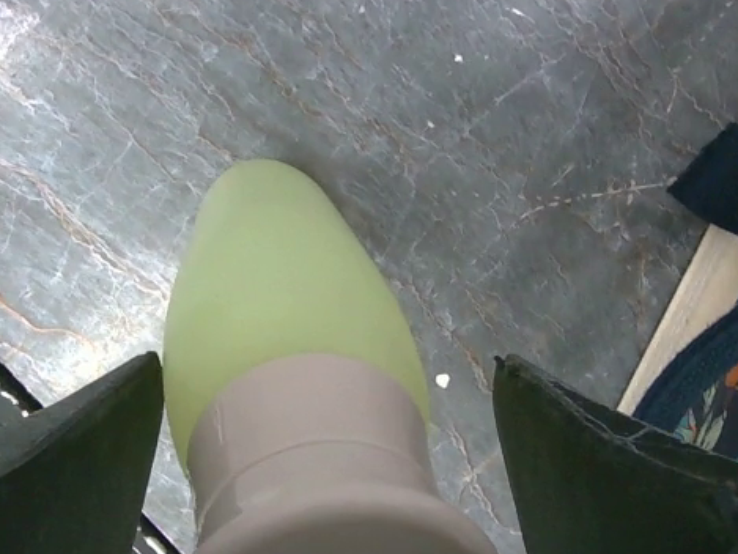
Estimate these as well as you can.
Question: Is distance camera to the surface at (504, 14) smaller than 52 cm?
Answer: yes

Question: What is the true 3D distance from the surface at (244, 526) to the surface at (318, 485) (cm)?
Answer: roughly 1.2 cm

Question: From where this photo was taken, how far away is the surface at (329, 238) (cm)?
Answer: roughly 17.1 cm

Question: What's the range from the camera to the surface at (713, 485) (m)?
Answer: roughly 0.074 m

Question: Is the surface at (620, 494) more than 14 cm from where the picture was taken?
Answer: no

